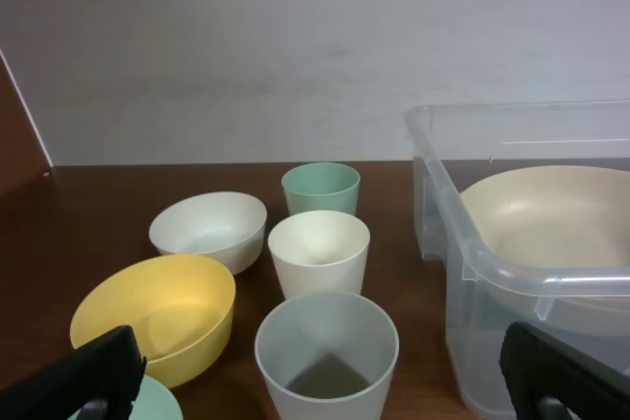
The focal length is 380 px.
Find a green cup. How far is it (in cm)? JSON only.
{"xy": [322, 182], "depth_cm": 41.0}
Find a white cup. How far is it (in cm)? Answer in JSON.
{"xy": [317, 240], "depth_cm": 33.1}
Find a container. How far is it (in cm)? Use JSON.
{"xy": [476, 140], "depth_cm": 39.9}
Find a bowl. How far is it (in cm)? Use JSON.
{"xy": [167, 296], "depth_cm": 34.2}
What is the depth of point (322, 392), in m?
0.257
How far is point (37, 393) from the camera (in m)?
0.063
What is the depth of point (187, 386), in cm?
28.0
